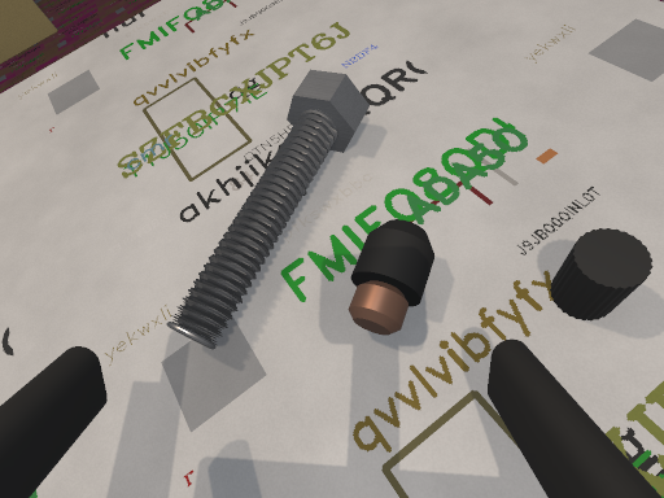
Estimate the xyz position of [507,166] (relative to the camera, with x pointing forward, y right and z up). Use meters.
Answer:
(0.167, 0.074, 0.035)

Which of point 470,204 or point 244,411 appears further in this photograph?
point 470,204

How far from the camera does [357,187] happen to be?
179 millimetres

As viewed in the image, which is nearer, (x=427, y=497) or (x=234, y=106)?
(x=427, y=497)

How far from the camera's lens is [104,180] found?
219 millimetres

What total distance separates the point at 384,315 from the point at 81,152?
0.706ft

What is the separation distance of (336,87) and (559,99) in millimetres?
102

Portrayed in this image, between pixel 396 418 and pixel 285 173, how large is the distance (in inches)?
3.91

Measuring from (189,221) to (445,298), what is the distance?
0.123 metres

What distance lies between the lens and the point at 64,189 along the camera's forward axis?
22.2 centimetres

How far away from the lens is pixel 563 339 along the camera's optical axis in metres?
0.130

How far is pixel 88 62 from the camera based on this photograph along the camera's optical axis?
0.288 m

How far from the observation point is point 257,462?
0.431ft

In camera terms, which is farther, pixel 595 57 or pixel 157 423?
pixel 595 57

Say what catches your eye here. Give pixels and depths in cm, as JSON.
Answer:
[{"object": "plug", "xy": [391, 275], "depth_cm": 12.7}, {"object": "cap", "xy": [599, 274], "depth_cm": 11.1}, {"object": "bolt", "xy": [272, 201], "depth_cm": 15.6}]

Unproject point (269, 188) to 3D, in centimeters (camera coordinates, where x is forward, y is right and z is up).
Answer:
(15.8, -2.5, 2.4)

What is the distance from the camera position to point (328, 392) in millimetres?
137

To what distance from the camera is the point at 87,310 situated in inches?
6.98
